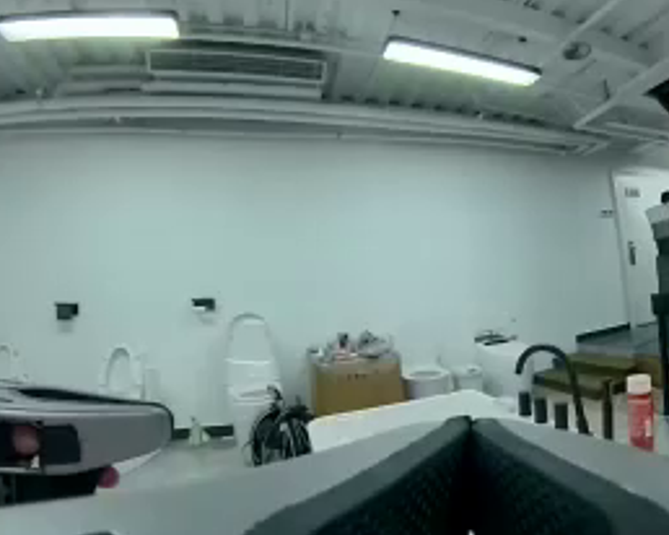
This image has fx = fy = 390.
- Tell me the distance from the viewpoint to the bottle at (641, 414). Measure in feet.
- about 2.9ft
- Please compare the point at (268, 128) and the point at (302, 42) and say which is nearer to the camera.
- the point at (302, 42)
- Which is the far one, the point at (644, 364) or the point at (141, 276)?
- the point at (141, 276)
